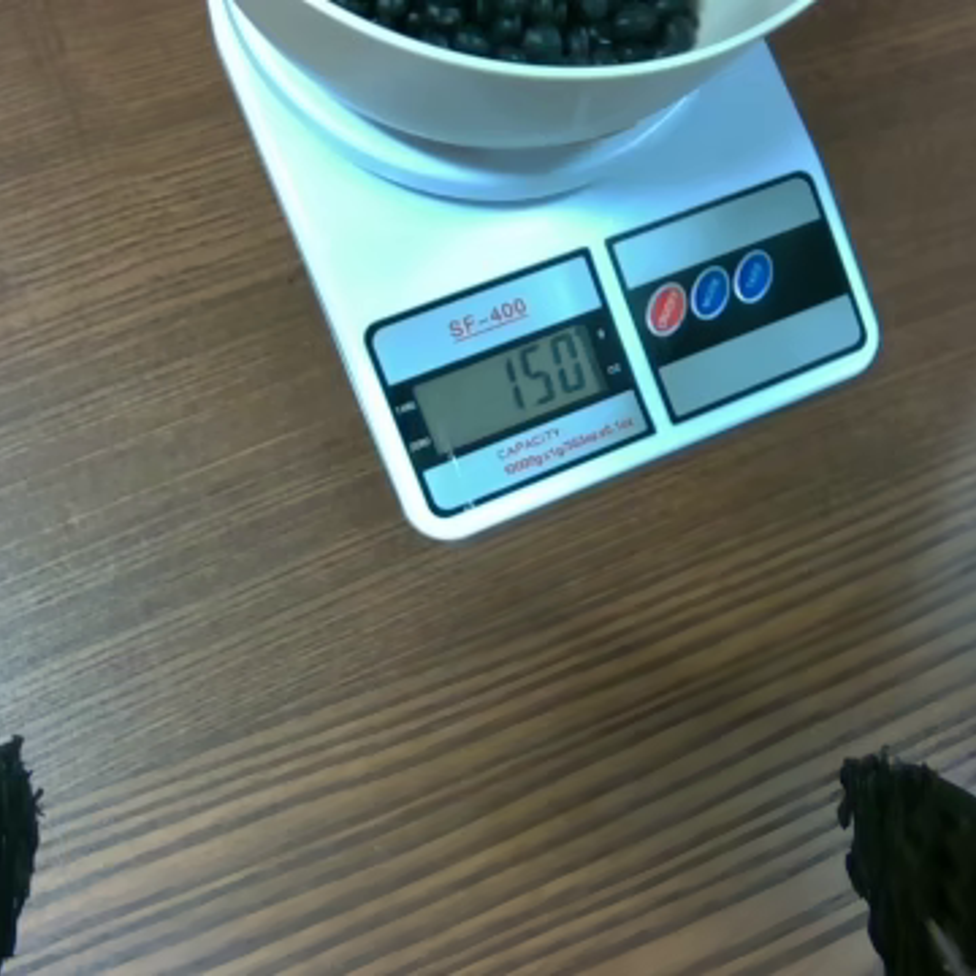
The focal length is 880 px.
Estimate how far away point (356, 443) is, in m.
0.25
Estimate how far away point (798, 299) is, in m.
0.26
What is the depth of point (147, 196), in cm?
25.1
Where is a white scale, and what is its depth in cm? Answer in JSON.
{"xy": [589, 323], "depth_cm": 24.4}
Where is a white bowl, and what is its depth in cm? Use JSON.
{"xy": [464, 98], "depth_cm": 17.3}
